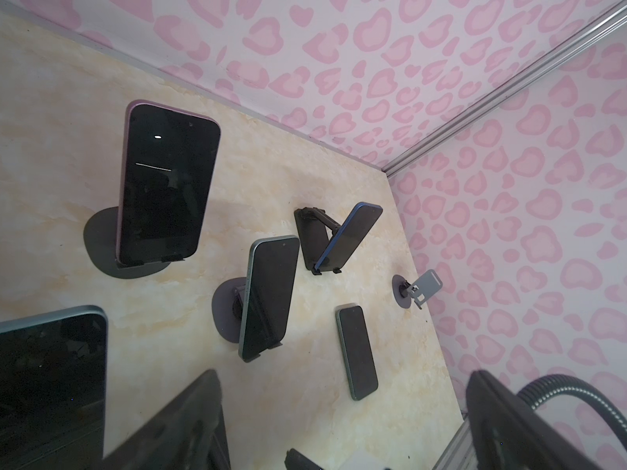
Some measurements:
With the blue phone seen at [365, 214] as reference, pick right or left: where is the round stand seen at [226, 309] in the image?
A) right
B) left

B) left

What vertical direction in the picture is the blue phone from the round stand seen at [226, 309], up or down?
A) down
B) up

B) up

